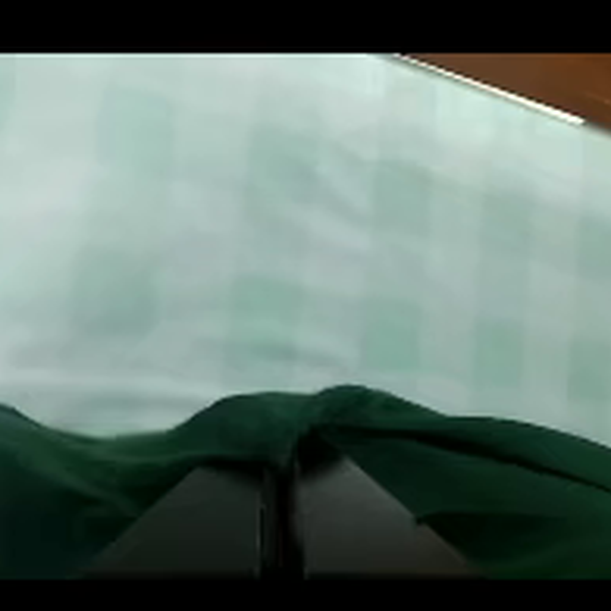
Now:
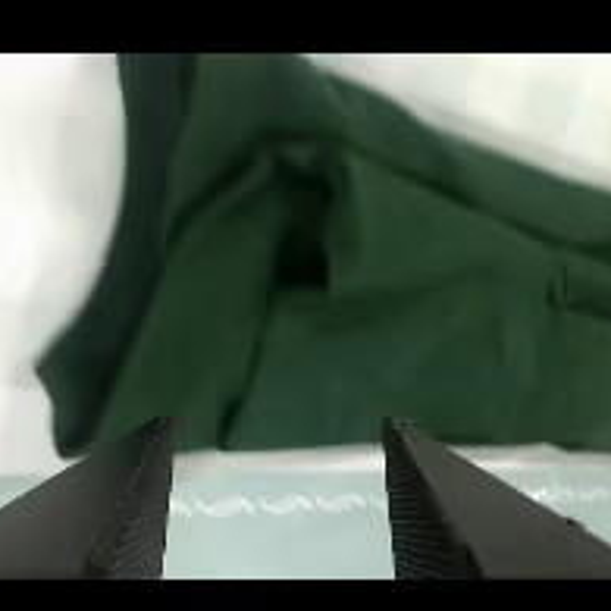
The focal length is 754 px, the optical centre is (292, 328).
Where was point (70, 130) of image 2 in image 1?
out of view
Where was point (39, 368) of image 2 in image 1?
out of view
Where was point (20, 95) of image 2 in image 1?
out of view
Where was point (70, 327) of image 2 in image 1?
out of view
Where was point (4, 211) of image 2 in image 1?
out of view
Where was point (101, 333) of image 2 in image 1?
out of view
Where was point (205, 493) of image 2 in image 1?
out of view
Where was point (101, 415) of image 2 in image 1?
out of view
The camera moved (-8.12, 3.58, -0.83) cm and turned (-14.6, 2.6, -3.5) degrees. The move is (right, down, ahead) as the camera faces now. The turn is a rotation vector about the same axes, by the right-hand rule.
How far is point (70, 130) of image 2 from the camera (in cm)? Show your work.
In image 1: out of view, so can't triangulate
Estimated depth ≈ 30.5 cm
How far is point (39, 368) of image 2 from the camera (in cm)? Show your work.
In image 1: out of view, so can't triangulate
Estimated depth ≈ 31.7 cm
